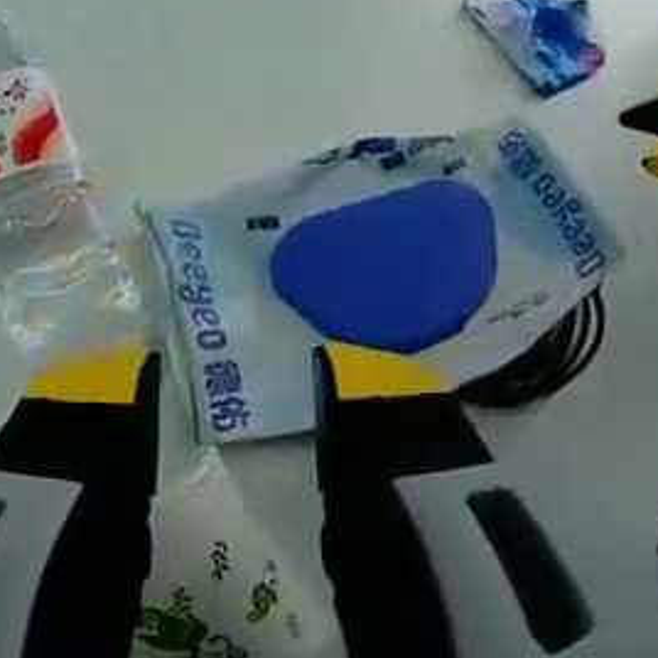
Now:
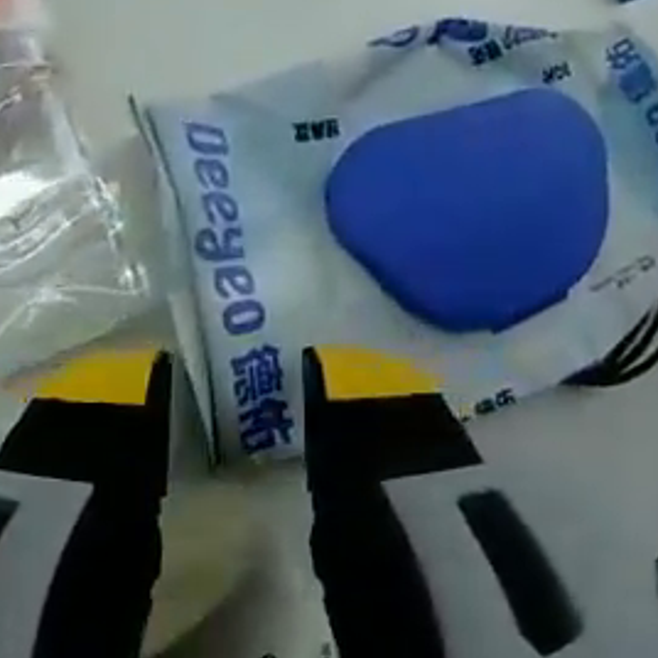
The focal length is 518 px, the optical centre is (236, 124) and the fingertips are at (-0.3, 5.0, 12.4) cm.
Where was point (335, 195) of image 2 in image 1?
[277, 264]
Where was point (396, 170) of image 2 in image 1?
[325, 246]
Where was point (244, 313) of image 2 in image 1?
[211, 336]
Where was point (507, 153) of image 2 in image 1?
[405, 224]
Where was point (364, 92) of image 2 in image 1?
[302, 193]
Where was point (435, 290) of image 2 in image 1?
[349, 323]
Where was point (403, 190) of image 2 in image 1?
[324, 256]
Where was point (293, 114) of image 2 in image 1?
[247, 212]
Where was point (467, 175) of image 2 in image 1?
[372, 242]
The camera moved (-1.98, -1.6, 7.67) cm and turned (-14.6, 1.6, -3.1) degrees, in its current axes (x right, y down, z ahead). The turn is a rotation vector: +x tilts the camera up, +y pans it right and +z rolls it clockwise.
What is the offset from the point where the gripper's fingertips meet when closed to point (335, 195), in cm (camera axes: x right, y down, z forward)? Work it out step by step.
Same point in image 1: (277, 264)
Lens distortion: small
Without the rotation = (277, 264) rotated by (14.6, -1.6, 3.1) degrees = (257, 130)
Parallax in x = 257 - 335 = -78 px
Pixels from centre = 257 - 236 = 21 px
Depth = (focal length * move right - pixels from centre * move ahead) / parallax = (518 * (-1.98) - 21 * 7.67) / (-78) = (-1025.64 - 161.07) / (-78) = -1186.71 / (-78) = 15.2 cm
Right of the camera = (x - centre x) * depth / focal length = (335 - 236) * 15.2 / 518 = 2.9 cm
Down from the camera = (y - centre y) * depth / focal length = (195 - 124) * 15.2 / 518 = 2.1 cm
Offset = (right, down, depth) - fingertips = (2.9, 2.1, 15.2) - (-0.3, 5.0, 12.4) = (3.2, -2.9, 2.8) cm
Is that point where the fingertips would close? no
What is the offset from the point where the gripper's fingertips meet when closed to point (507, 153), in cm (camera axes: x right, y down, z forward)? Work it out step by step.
Same point in image 1: (405, 224)
Lens distortion: too large to triangulate
Depth: about 15.3 cm
Right of the camera: about 8.8 cm
Down from the camera: about 1.0 cm
Offset = (right, down, depth) - fingertips = (8.8, 1.0, 15.3) - (-0.3, 5.0, 12.4) = (9.1, -4.0, 2.9) cm
Is that point where the fingertips would close? no
